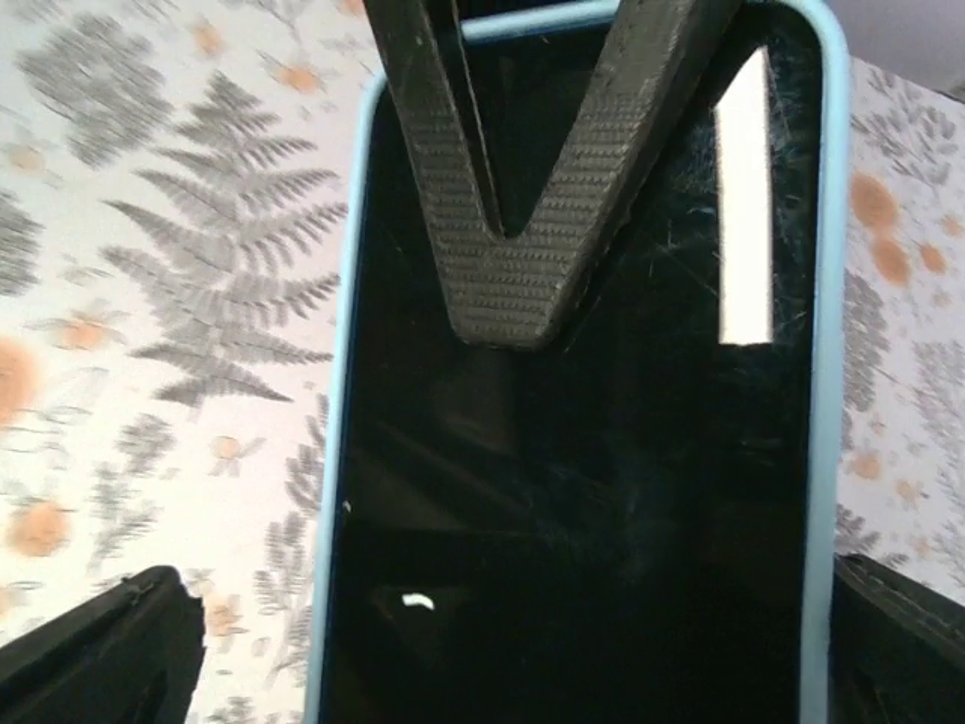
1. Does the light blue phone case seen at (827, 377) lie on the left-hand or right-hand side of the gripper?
right
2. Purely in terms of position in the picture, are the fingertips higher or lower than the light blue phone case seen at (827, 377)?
lower
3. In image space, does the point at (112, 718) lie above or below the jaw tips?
below
